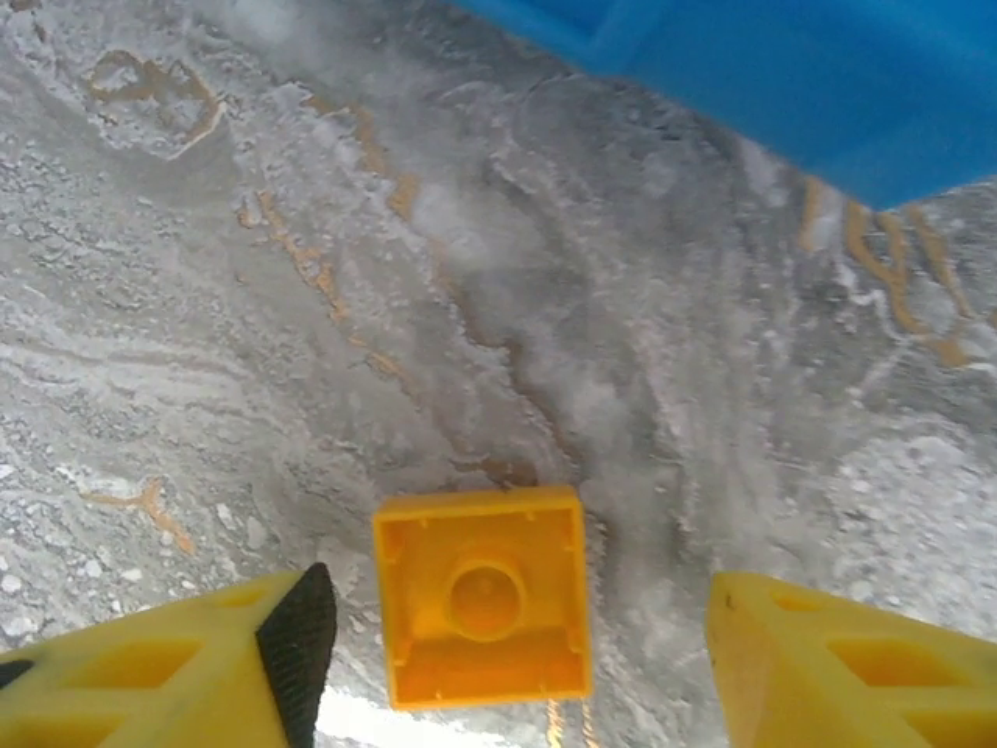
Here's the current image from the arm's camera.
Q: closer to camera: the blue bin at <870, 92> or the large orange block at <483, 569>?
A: blue bin
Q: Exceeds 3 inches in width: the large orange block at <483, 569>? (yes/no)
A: No
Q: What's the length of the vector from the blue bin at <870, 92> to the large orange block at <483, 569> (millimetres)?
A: 78
